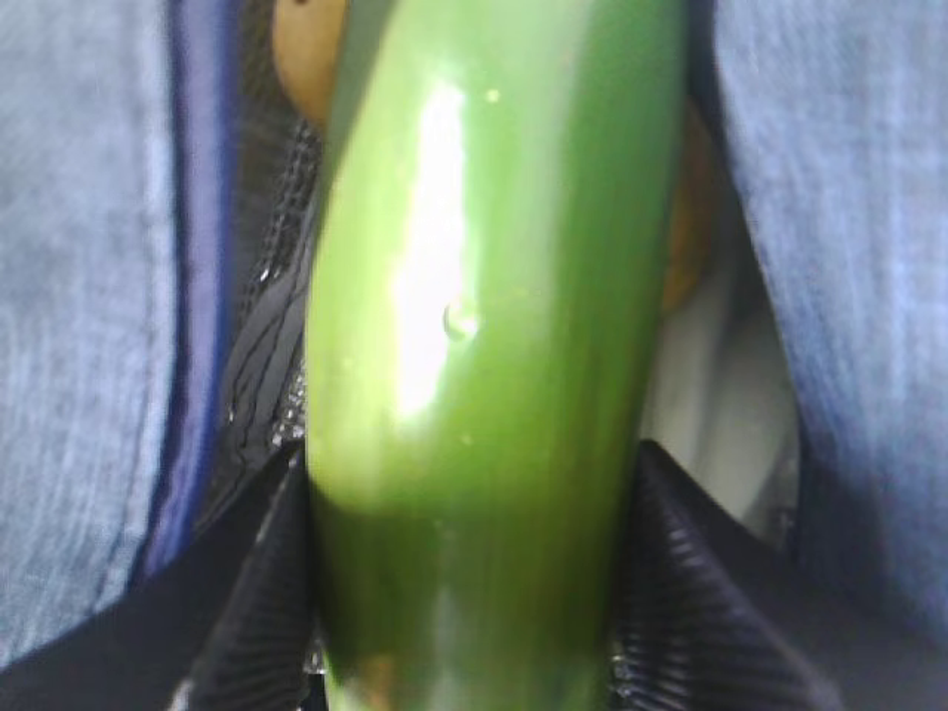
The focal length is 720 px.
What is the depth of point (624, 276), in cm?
8.8
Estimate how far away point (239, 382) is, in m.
0.355
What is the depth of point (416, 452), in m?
0.088
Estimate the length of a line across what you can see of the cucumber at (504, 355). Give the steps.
Real size ≈ 4.6 cm
Endpoints: (307, 333), (647, 371)
Apparent size = sqrt((647 - 307)^2 + (371 - 333)^2) = 342 px
